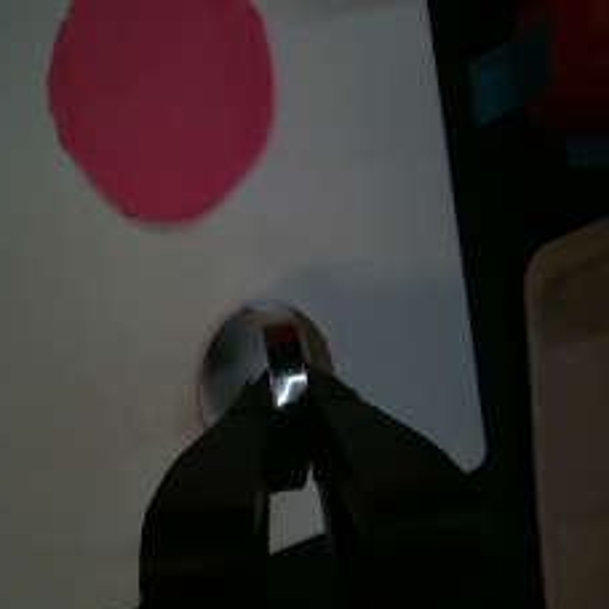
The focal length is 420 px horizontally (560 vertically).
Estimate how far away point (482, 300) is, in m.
0.23
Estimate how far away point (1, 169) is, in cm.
17.9
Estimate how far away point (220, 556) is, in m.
0.07
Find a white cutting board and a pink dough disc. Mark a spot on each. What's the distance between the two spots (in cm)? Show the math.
White cutting board: at (65, 335), depth ≈ 18.7 cm
Pink dough disc: at (164, 105), depth ≈ 18.6 cm
Difference in the image plane ≈ 8.9 cm
Depth difference = 18.7 - 18.6 = 0.1 cm
Total distance = √(difference in the image plane² + depth difference²) = √(8.9² + 0.1²) = 8.9 cm
